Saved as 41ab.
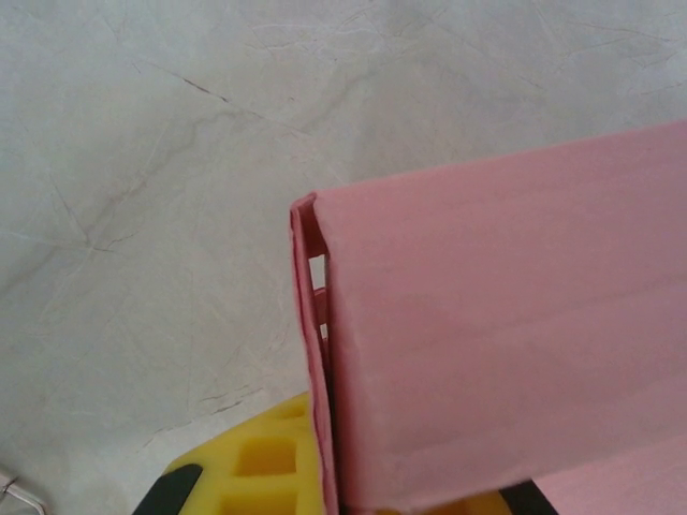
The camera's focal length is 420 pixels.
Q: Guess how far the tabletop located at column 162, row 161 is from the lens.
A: 14.9cm
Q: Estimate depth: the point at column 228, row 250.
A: 14.7cm
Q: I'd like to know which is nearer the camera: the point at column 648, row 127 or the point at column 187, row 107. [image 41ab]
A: the point at column 187, row 107
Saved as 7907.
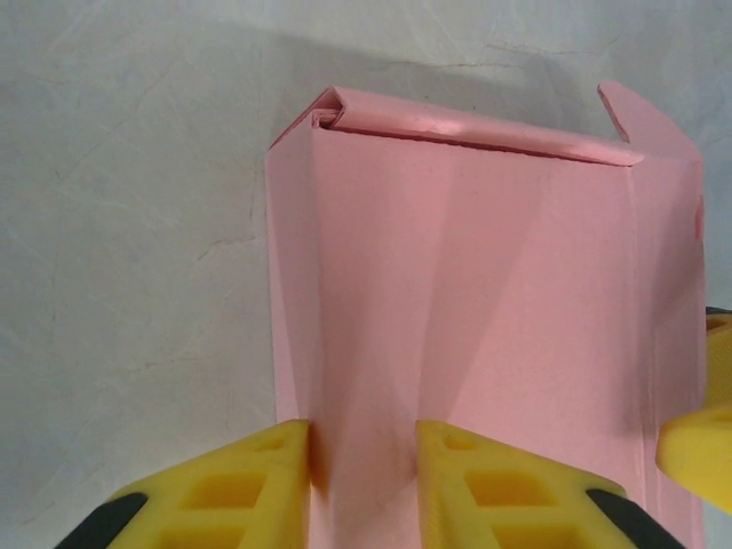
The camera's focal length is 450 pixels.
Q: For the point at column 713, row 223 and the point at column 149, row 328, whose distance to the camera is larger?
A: the point at column 713, row 223
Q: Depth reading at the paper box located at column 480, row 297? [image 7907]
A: 10.3cm
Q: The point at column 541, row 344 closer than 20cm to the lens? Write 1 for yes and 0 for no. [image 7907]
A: 1
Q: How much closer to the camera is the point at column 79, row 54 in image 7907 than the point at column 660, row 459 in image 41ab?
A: 6.5cm
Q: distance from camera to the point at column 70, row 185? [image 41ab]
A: 14.1cm
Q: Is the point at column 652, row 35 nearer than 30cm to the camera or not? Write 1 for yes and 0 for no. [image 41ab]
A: 1
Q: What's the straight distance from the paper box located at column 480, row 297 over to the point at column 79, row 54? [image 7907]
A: 10.4cm
